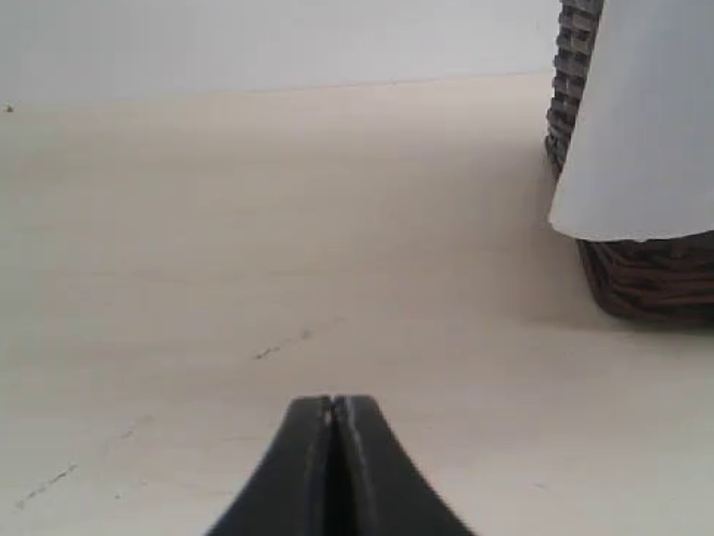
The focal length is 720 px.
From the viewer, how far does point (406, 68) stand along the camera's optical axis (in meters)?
0.678

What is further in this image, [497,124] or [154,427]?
[497,124]

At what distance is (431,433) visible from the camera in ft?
1.080

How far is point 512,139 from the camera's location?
568mm

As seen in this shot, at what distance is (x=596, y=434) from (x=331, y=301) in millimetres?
156

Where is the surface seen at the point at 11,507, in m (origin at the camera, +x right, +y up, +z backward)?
(-0.149, -0.103, -0.311)

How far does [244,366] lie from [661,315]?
219mm

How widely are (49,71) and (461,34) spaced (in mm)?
377

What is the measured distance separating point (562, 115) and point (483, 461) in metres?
0.349

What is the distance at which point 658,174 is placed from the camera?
32.8cm

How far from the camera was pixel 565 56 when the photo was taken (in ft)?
1.955

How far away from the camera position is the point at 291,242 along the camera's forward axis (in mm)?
466

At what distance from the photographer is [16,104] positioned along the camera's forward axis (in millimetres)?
671

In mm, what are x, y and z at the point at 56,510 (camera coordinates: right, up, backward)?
(-128, -103, -309)

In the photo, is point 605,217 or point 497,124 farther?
point 497,124

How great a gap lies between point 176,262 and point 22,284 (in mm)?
94

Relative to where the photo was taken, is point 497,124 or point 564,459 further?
point 497,124

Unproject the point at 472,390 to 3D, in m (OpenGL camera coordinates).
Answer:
(0.055, -0.058, -0.349)

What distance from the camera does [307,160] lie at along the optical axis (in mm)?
557

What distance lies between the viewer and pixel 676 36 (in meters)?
0.297

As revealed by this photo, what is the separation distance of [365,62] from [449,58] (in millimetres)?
78
